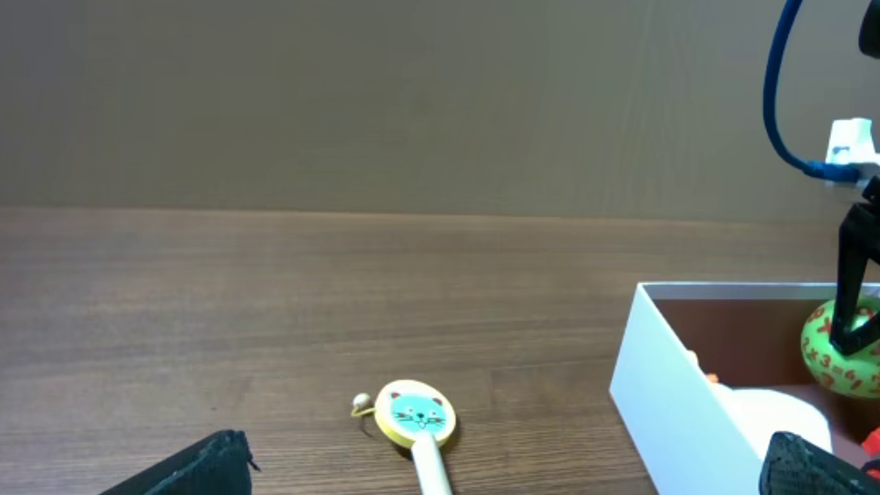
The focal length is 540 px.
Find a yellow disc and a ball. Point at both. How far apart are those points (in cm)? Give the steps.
Yellow disc: at (415, 410), depth ≈ 32.3 cm
Ball: at (872, 374), depth ≈ 32.2 cm
Difference in the image plane ≈ 27.9 cm
Depth difference = 32.3 − 32.2 = 0.1 cm
Straight-line distance = √(difference in the image plane² + depth difference²) = √(27.9² + 0.1²) = 27.9 cm
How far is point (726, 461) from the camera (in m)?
0.247
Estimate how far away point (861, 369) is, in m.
0.324
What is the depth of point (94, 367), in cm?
34.7
